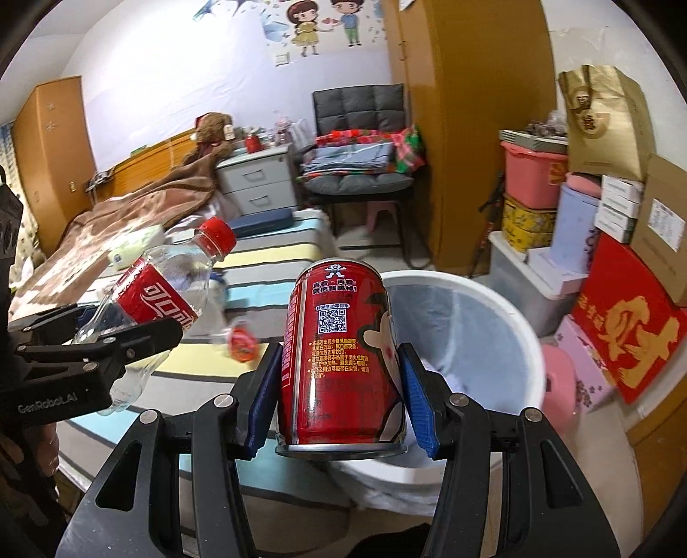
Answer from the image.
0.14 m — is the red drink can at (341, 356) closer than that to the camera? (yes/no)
Yes

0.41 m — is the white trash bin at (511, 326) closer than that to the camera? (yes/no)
Yes

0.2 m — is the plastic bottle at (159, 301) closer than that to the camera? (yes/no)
Yes

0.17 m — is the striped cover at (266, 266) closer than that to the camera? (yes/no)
No

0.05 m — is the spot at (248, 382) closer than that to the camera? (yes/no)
No

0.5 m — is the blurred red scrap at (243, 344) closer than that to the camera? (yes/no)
Yes

